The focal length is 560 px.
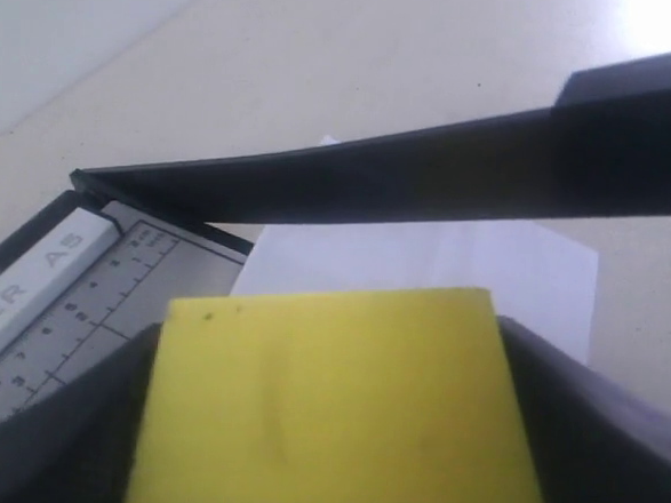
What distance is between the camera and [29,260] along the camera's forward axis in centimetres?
19.0

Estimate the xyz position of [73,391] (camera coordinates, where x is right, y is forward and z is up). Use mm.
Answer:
(-39, 86, -21)

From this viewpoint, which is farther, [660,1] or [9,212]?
[660,1]

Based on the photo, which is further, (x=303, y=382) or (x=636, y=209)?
(x=636, y=209)

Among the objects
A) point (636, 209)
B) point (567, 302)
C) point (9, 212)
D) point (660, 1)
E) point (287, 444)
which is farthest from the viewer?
point (660, 1)

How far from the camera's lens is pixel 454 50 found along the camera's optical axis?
328mm

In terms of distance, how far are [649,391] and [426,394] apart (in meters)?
0.154

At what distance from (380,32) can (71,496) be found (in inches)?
12.73

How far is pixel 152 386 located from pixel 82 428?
1.5cm

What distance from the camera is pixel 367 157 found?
147mm

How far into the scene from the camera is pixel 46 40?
31.4 cm

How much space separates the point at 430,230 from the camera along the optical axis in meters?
0.256

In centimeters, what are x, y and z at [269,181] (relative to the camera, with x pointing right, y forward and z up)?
(-2.1, 17.4, 2.2)

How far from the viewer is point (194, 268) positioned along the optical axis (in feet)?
0.662

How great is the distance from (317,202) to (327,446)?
93mm

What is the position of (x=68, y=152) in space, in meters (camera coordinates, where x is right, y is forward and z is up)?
(-0.142, 0.298, 0.053)

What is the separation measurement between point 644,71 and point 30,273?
18.3cm

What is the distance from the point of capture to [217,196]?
0.193 m

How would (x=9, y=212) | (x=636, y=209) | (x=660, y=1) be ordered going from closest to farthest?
(x=636, y=209)
(x=9, y=212)
(x=660, y=1)

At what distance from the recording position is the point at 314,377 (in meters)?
0.098

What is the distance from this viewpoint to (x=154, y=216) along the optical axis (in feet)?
0.707

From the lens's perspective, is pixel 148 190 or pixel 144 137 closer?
pixel 148 190

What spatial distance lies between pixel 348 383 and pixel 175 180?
12.6 centimetres
